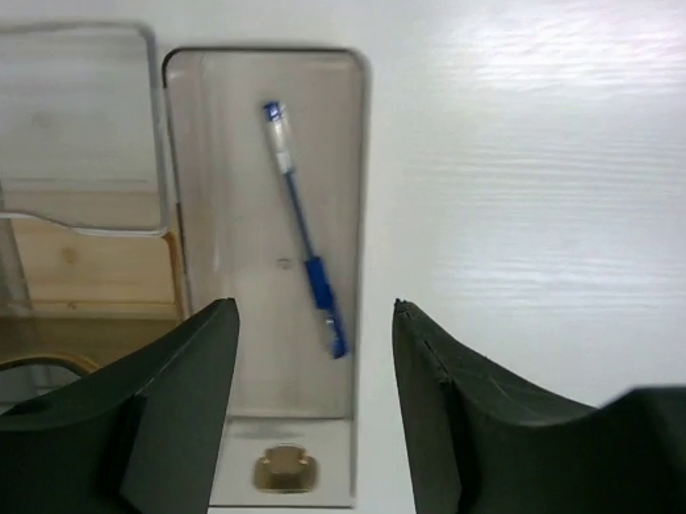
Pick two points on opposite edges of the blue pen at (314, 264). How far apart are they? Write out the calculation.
Real size ≈ 14.7 cm
Endpoints: (270, 101), (339, 356)
Size in the image = √((339 - 270)² + (356 - 101)²) = 264 px
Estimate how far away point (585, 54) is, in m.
0.24
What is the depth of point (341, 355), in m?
0.30
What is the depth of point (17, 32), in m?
0.24
